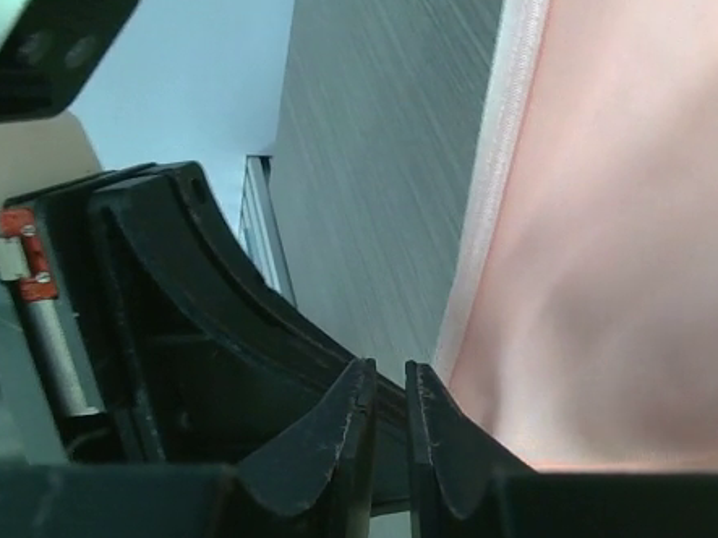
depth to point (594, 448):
14.8 centimeters
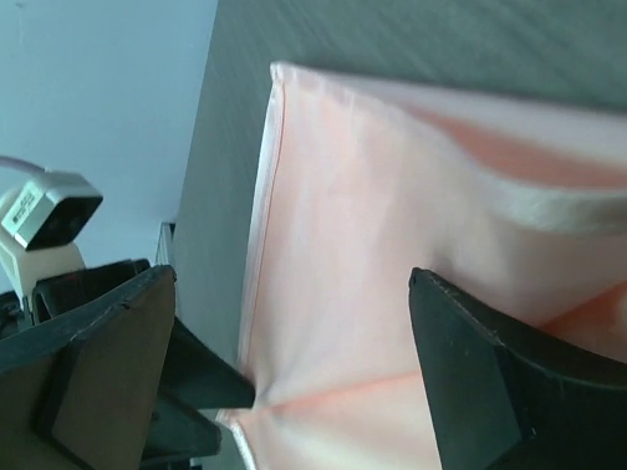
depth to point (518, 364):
7.8 centimeters
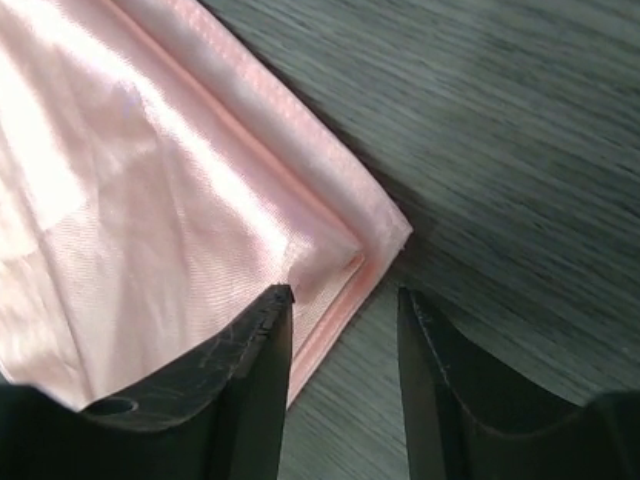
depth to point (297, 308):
16.8 centimeters
